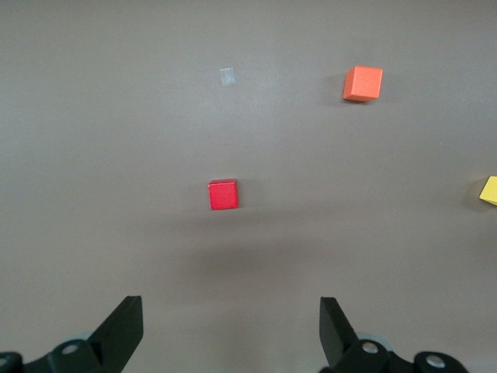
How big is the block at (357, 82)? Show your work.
Physical size ~ 6.1 cm
Opposite edges: (344, 81), (380, 86)
Size in the image = sqrt((380 - 344)**2 + (86 - 81)**2) = 36 px
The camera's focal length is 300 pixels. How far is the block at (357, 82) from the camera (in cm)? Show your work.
Depth = focal length * physical size / size in the image = 300 * 6.1 / 36 = 50.8 cm
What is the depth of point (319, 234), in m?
0.61
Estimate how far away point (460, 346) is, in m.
0.65
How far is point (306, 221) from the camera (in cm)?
60.2
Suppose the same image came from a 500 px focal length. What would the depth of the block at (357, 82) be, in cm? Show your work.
Depth = focal length * physical size / size in the image = 500 * 6.1 / 36 = 84.7 cm
